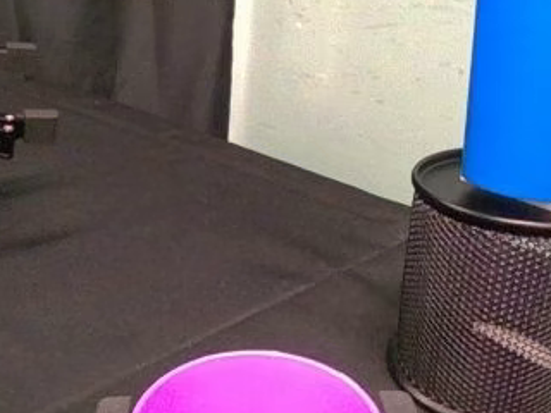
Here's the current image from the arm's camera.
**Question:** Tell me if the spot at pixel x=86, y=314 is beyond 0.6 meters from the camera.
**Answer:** No.

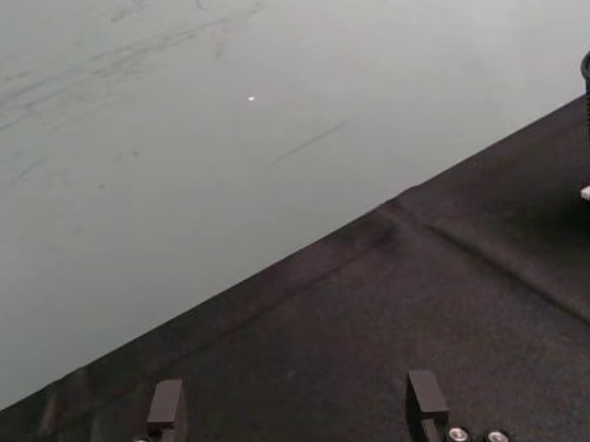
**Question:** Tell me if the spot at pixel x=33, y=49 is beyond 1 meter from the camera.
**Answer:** No.

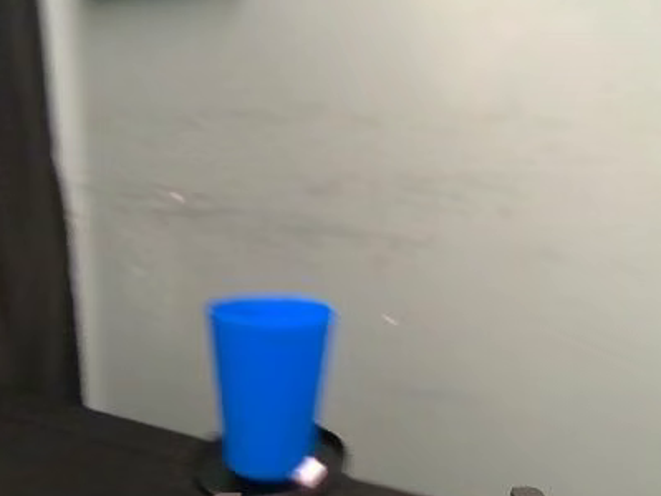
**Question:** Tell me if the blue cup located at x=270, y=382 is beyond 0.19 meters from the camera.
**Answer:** Yes.

